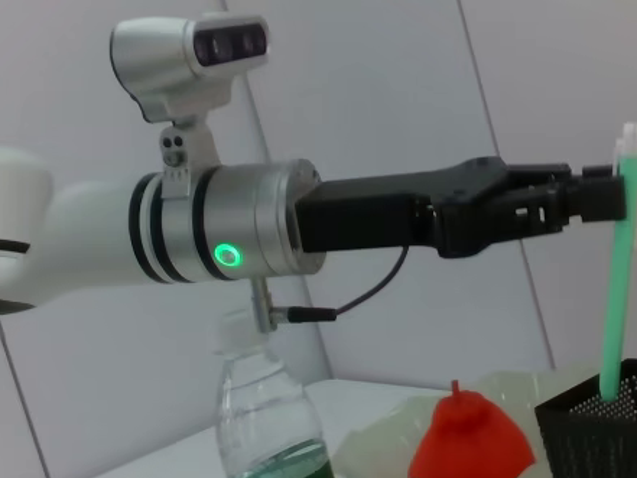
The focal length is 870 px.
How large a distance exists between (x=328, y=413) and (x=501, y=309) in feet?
0.78

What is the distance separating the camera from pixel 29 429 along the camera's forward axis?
0.91 meters

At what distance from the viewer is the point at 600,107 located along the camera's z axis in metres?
0.62

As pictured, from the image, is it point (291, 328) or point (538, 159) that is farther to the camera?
point (291, 328)

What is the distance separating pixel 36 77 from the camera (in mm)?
937

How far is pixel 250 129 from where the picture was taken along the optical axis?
1.06m

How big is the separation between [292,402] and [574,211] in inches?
7.82

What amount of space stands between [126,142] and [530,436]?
0.57 m

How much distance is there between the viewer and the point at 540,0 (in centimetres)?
64.3

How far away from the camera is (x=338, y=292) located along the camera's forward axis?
1.01 metres

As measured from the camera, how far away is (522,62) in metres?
0.67

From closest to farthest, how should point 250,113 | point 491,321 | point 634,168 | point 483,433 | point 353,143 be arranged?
point 634,168, point 483,433, point 491,321, point 353,143, point 250,113

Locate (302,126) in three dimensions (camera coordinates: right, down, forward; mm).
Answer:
(-18, -126, 978)

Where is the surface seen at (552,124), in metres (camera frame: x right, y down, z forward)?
(0.180, -0.088, 0.664)

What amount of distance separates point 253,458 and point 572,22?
37.8 centimetres

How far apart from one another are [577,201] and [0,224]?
28.7 centimetres

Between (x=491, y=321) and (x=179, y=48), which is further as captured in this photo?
(x=491, y=321)

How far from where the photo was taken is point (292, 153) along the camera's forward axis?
101.8 cm

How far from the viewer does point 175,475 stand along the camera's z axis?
0.85 metres

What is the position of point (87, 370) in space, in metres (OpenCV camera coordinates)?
(-0.243, 0.139, 0.944)

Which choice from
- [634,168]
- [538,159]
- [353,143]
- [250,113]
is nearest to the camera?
[634,168]

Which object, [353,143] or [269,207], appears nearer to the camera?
[269,207]

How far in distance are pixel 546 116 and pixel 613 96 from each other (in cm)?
6.5
